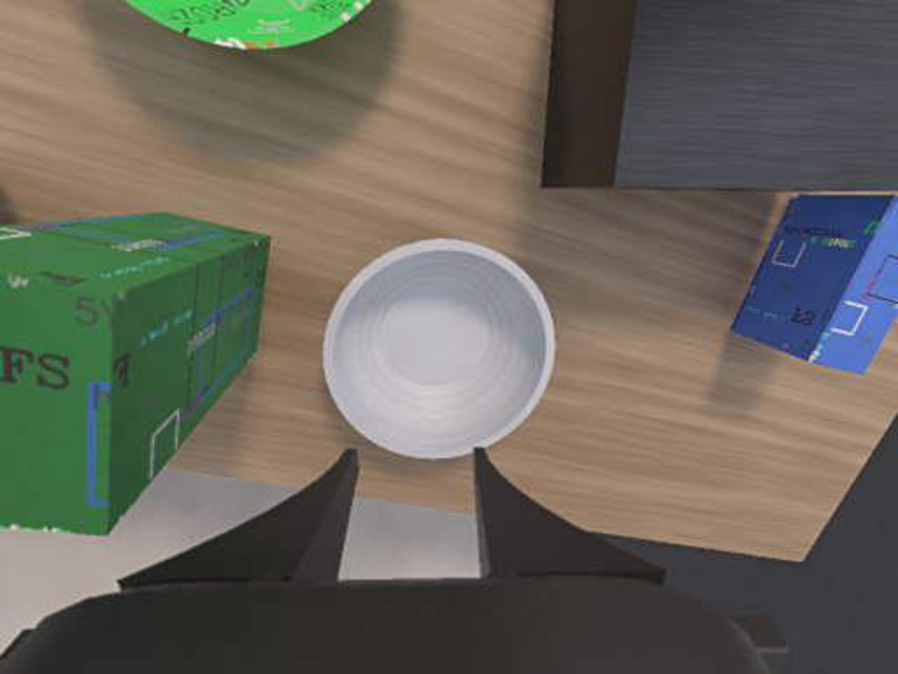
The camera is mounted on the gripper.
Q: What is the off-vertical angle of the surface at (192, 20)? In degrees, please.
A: 26
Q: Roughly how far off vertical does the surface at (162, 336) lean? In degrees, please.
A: 0
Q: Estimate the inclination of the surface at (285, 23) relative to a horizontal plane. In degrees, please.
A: 56
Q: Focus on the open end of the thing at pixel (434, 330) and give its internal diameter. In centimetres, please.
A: 7.8
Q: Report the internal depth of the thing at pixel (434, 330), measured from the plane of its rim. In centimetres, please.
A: 2.4
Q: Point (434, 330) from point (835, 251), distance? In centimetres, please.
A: 15.5
